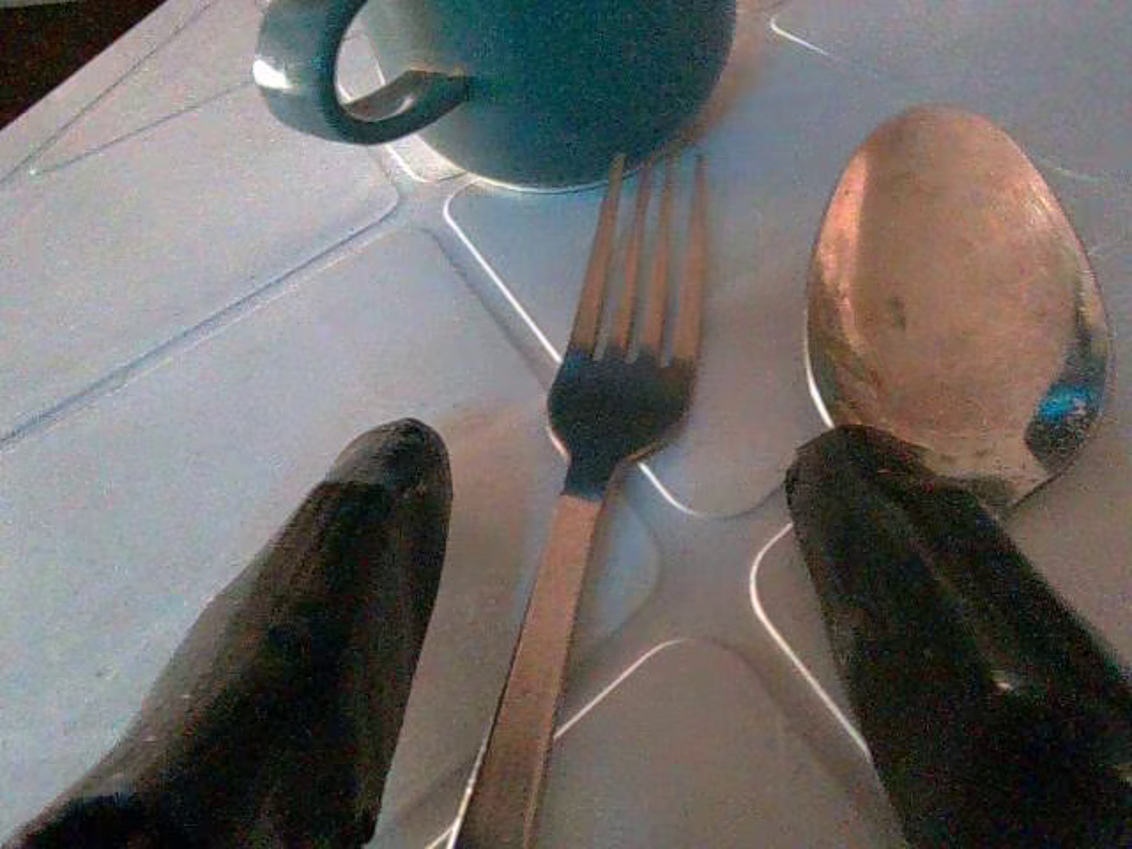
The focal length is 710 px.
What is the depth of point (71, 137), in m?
0.21
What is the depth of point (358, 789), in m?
0.07
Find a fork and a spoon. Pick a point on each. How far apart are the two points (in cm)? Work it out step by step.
Fork: pixel (593, 512), depth ≈ 10.2 cm
Spoon: pixel (956, 299), depth ≈ 10.3 cm
Offset across the image ≈ 6.1 cm
Depth offset = 10.3 - 10.2 = 0.1 cm
Total distance = √(offset across the image² + depth offset²) = √(6.1² + 0.1²) = 6.1 cm
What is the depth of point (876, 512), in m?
0.08
